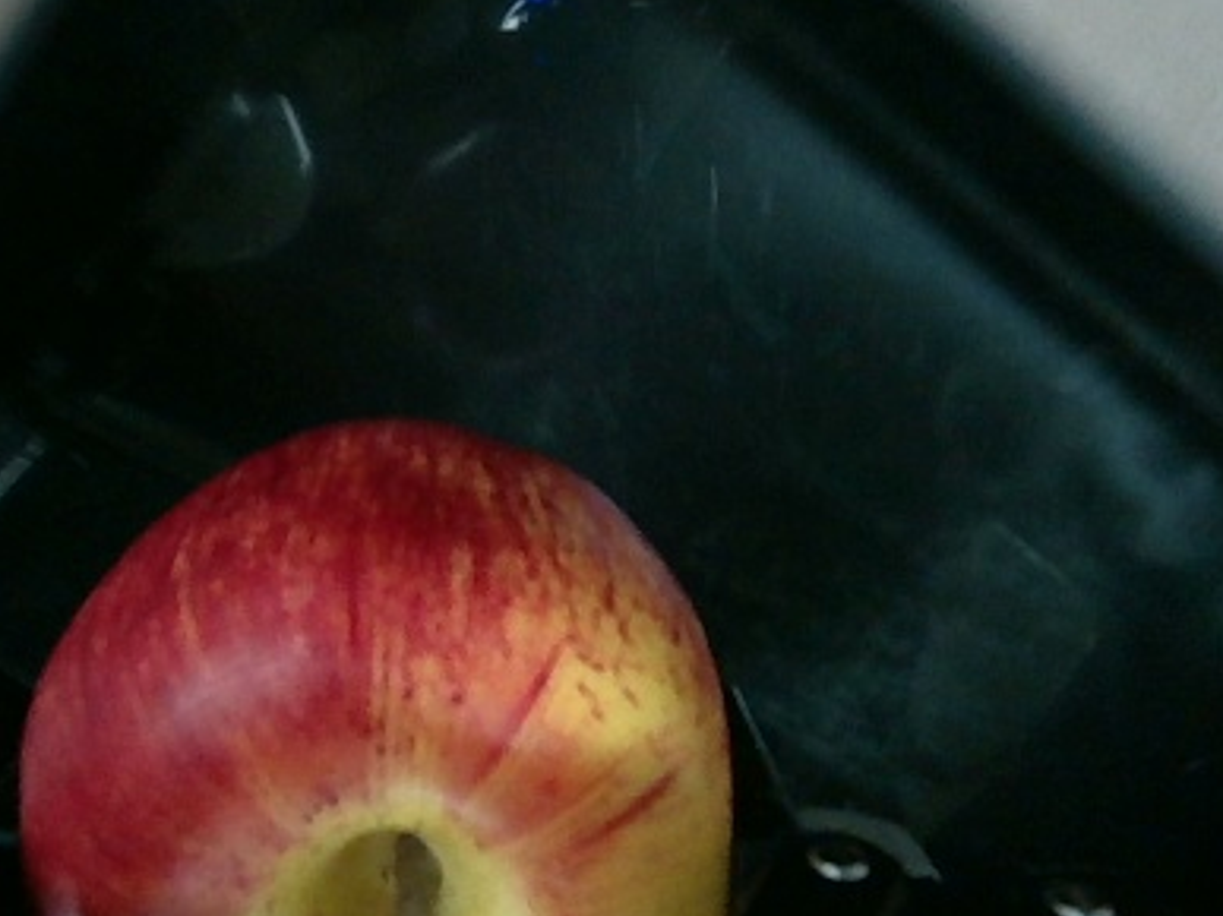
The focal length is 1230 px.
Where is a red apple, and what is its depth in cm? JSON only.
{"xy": [383, 762], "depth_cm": 10.6}
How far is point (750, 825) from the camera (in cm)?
13.1
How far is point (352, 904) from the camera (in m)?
0.12
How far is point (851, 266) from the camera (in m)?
0.24
